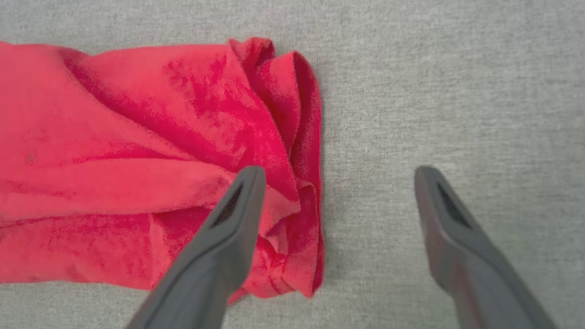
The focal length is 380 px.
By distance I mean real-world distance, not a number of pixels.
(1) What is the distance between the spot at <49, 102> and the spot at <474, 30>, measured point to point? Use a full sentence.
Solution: The vector from the spot at <49, 102> to the spot at <474, 30> has a length of 8.0 inches.
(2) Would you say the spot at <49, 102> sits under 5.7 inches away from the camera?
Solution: no
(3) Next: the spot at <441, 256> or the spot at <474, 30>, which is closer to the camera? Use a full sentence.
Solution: Weighing the spot at <441, 256> against the spot at <474, 30> for camera distance, the nearer is the spot at <441, 256>.
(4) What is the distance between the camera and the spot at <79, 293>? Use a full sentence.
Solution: Measured from the camera, the spot at <79, 293> is 8.4 inches away.
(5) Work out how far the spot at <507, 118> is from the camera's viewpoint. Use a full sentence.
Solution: The distance between the lens and the spot at <507, 118> is 5.8 inches.
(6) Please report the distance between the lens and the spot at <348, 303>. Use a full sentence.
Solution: The range from the camera to the spot at <348, 303> is 6.3 inches.
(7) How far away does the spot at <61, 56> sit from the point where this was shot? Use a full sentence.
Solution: The range from the camera to the spot at <61, 56> is 7.8 inches.
